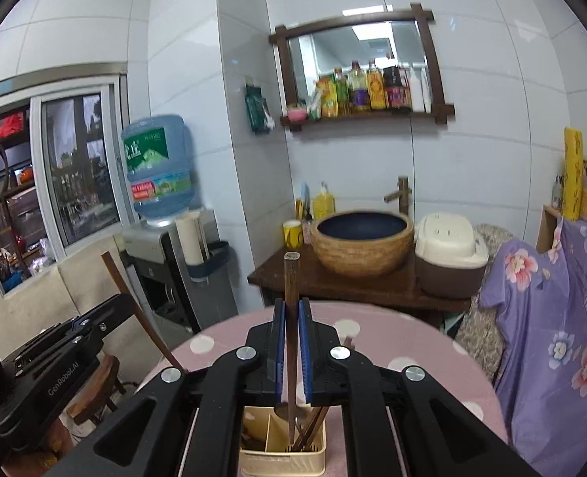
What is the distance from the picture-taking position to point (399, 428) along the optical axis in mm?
54

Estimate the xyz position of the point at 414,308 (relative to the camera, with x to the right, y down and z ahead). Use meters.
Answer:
(0.366, 0.210, 0.651)

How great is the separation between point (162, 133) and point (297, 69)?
0.698 m

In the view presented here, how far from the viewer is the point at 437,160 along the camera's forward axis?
860 mm

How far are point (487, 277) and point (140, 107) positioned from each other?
5.066 ft

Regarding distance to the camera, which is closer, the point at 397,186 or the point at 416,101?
the point at 416,101

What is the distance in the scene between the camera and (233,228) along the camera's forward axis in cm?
94.4

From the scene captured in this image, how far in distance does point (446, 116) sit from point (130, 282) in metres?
1.525

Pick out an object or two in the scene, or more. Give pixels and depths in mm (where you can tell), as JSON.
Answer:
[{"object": "rice cooker", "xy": [448, 250], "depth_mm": 534}, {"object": "purple flowered cloth", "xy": [559, 324]}, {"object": "holder", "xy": [283, 459]}, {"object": "spoon", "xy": [284, 411]}, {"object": "basin", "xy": [363, 241]}]

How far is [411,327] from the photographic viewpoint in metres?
0.533

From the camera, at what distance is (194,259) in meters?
0.786

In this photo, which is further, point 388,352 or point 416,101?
point 416,101

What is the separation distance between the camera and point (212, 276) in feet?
3.163

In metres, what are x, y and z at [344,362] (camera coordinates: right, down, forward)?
(0.017, 0.041, 0.072)

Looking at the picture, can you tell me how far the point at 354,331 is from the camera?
564 mm

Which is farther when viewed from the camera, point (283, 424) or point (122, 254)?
point (122, 254)

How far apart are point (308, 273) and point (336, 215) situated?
0.284 metres

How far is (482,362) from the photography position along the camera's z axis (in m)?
0.528
